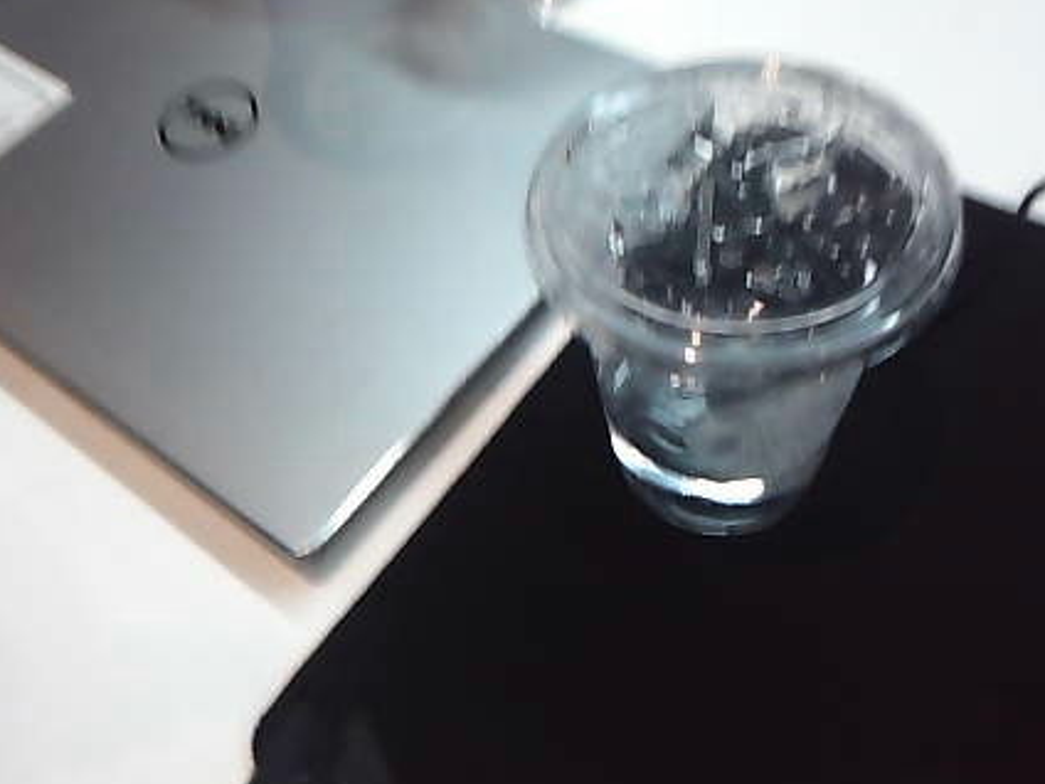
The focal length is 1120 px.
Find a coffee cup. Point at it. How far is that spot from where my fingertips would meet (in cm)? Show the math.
Where the fingertips would meet: pixel (335, 760), depth: about 9.6 cm
Coffee cup: pixel (738, 294), depth: about 24.3 cm
Forward = object depth - fingertip depth = 24.3 - 9.6 = 14.7 cm
Right of the fingertips: about 7.4 cm
Down from the fingertips: about -4.4 cm
Straight-line distance = sqrt(forward^2 + right^2 + down^2) = sqrt(14.7^2 + 7.4^2 + (-4.4)^2) = 17.0 cm
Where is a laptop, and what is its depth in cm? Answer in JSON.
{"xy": [230, 257], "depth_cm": 39.7}
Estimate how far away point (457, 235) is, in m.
0.39
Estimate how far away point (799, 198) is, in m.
0.25
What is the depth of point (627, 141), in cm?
27.0
